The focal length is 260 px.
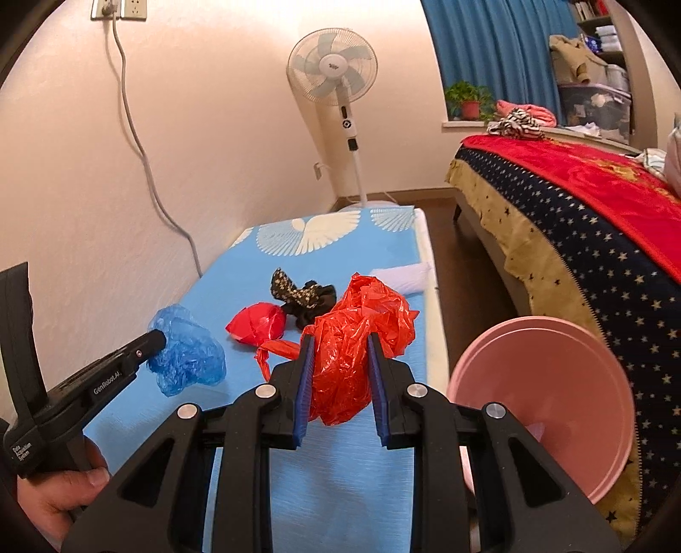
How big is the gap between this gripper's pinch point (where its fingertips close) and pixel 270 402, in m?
0.06

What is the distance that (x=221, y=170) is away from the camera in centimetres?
59.9

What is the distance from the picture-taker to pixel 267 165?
839 mm

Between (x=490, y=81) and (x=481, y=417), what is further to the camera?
(x=490, y=81)

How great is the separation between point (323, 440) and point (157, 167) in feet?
1.77

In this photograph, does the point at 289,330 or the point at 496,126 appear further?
the point at 496,126

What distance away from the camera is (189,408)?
0.209ft

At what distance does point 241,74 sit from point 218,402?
92.6cm

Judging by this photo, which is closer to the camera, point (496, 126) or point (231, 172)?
point (231, 172)

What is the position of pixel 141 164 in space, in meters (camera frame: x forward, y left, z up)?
(0.353, 0.378, 0.219)

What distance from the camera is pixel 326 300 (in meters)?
0.33

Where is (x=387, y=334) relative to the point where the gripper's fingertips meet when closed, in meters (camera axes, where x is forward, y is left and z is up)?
(0.004, -0.023, 0.008)

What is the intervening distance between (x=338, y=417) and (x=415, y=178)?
64.02 inches

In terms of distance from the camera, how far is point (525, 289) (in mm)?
458

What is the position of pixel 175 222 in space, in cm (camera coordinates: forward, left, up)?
(44.9, 33.5, 11.6)

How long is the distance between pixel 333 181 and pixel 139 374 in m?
1.54

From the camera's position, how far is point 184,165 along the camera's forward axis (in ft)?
1.53

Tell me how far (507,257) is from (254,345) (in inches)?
21.27

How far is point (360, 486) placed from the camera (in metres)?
0.16

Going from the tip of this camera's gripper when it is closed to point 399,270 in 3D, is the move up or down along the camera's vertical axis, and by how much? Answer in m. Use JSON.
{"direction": "up", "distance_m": 0.049}

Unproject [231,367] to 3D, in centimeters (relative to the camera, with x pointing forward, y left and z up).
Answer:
(30.0, 13.8, -11.1)

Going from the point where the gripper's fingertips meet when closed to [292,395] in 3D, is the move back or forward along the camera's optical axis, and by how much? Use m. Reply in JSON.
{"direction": "back", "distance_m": 0.052}

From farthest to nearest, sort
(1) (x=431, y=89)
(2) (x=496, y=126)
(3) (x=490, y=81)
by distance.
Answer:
(3) (x=490, y=81) → (1) (x=431, y=89) → (2) (x=496, y=126)

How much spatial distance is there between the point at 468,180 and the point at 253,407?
1.03 meters

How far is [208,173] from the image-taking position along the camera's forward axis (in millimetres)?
549

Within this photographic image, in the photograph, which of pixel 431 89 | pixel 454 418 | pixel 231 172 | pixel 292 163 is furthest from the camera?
pixel 431 89

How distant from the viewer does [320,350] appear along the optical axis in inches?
4.57
